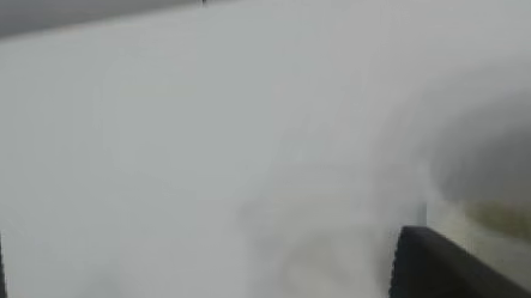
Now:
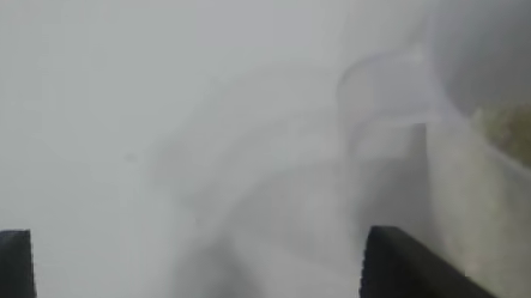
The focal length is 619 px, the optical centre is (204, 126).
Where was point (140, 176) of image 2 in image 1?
[215, 176]
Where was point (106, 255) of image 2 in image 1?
[188, 229]
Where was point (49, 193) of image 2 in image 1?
[145, 182]
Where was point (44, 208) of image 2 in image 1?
[141, 192]
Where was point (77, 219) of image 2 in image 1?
[166, 202]
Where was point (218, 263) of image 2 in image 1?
[273, 241]
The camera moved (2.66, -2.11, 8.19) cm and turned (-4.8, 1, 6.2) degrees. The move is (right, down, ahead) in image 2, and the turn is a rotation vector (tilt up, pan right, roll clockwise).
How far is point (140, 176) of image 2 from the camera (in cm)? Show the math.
In image 1: (215, 176)
Lens distortion: small
With the camera's turn undone = (215, 176) rotated by (4.8, -1, -6.2) degrees = (207, 123)
Parallax in x = 207 - 140 = 67 px
Pixels from centre = 207 - 204 = 3 px
Depth = (focal length * move right - pixels from centre * move ahead) / parallax = (619 * 2.66 - 3 * 8.19) / 67 = (1646.54 - 24.57) / 67 = 1621.97 / 67 = 24.2 cm
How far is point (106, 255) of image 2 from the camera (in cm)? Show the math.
In image 1: (188, 229)
Lens distortion: small
With the camera's turn undone = (188, 229) rotated by (4.8, -1, -6.2) degrees = (186, 178)
Parallax in x = 186 - 106 = 80 px
Pixels from centre = 186 - 204 = -18 px
Depth = (focal length * move right - pixels from centre * move ahead) / parallax = (619 * 2.66 - (-18) * 8.19) / 80 = (1646.54 - (-147.42)) / 80 = 1793.96 / 80 = 22.4 cm
